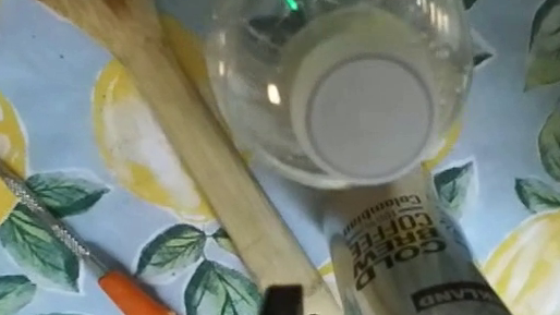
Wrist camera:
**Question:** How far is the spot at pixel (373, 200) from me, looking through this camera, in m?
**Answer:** 0.313

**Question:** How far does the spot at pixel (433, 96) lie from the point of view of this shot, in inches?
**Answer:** 5.8

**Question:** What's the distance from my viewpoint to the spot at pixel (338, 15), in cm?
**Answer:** 15.6

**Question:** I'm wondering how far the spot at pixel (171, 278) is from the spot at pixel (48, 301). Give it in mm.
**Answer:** 56

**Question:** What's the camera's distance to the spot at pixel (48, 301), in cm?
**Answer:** 37.7

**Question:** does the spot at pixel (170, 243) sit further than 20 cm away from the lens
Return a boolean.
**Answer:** True

